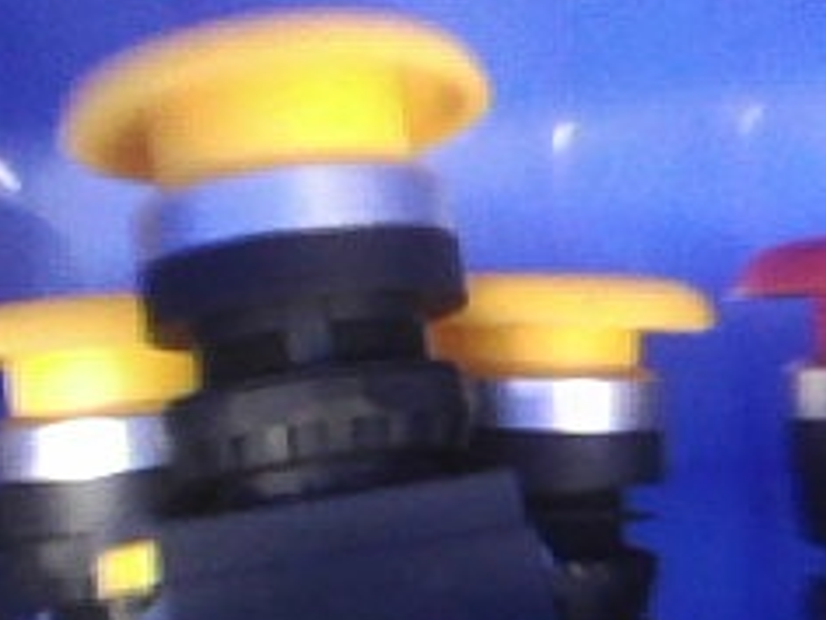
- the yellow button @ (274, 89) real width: 1.2 centimeters
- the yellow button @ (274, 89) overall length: 3.6 centimeters
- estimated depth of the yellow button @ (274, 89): 14.0 centimeters
